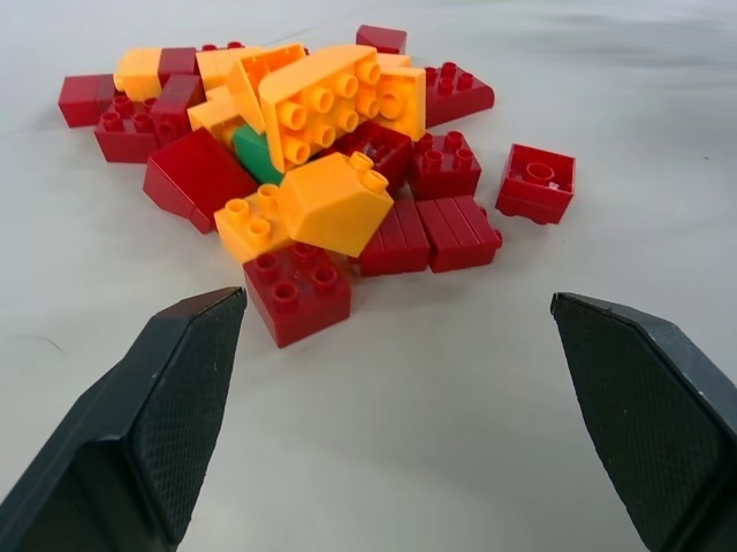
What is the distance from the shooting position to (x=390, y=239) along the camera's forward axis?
0.189m

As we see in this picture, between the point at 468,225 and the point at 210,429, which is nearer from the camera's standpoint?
the point at 210,429

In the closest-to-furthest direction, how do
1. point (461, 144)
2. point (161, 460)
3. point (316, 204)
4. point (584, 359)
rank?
1. point (161, 460)
2. point (584, 359)
3. point (316, 204)
4. point (461, 144)

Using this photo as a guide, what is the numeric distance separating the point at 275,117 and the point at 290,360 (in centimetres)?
9.1

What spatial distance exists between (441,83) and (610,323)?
0.220 m

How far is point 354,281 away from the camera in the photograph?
201 mm

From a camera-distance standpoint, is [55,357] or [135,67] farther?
[135,67]

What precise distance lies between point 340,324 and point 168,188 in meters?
0.098

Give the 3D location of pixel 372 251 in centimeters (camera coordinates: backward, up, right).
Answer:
(-18.4, 1.1, 0.2)

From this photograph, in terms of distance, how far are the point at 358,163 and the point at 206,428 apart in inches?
4.77

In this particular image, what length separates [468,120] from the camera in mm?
289

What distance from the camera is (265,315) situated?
175 millimetres

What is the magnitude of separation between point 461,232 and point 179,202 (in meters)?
0.125

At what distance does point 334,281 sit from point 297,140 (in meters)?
0.057

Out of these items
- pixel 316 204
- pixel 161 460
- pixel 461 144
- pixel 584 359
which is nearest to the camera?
pixel 161 460

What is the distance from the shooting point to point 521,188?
8.21 inches

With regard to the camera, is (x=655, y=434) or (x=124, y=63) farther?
(x=124, y=63)

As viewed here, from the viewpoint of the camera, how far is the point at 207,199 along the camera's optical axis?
198mm

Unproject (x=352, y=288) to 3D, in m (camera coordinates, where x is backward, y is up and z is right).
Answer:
(-0.198, -0.005, -0.007)

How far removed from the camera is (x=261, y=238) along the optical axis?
173mm

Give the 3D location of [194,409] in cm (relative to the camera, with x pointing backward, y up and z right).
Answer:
(-7.2, -2.1, -2.8)

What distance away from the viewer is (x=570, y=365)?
0.314ft

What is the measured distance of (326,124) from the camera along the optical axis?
0.595 ft
